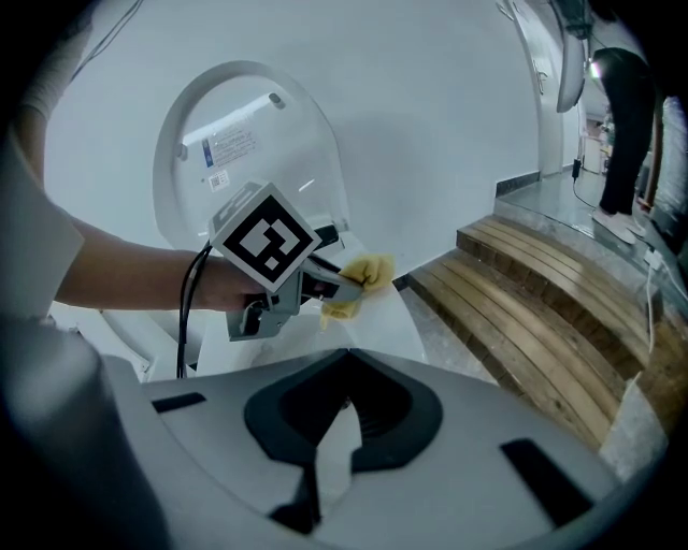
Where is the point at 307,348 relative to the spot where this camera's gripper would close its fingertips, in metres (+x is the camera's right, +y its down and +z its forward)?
(-0.090, 0.139, 0.272)

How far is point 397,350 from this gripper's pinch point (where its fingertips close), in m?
0.10

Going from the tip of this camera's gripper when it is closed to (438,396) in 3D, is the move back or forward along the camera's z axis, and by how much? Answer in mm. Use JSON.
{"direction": "back", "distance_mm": 57}

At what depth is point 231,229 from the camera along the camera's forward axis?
3.79 inches

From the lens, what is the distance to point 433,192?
58.2 centimetres

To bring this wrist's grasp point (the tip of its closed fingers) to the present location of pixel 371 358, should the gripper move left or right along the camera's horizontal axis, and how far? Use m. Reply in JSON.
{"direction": "right", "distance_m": 0.021}

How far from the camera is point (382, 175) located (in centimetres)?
49.6

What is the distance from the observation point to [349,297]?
0.22 metres

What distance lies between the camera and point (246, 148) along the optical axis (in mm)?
277

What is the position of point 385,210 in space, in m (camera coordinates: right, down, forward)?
(0.142, -0.228, 0.564)

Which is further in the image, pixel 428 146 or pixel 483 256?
pixel 483 256

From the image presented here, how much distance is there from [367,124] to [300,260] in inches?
20.75

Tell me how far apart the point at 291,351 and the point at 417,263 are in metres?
0.66

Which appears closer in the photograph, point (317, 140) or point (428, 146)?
point (317, 140)

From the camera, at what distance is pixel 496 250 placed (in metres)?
0.55

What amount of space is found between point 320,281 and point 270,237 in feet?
0.24

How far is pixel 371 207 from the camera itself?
547 mm

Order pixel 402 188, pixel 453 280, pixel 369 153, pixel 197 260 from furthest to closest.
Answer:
pixel 453 280 > pixel 402 188 > pixel 369 153 > pixel 197 260

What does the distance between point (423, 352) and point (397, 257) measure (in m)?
0.58

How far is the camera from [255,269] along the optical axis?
0.372ft

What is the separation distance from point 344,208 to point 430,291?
513mm

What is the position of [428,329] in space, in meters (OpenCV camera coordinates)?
(0.332, 0.232, 0.600)

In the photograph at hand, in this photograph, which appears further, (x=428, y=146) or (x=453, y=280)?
(x=453, y=280)

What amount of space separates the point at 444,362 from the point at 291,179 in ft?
2.37

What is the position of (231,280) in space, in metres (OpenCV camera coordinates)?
(-0.102, 0.008, 0.126)

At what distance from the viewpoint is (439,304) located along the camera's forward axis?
1.947 feet

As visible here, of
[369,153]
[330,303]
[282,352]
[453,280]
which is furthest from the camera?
[453,280]
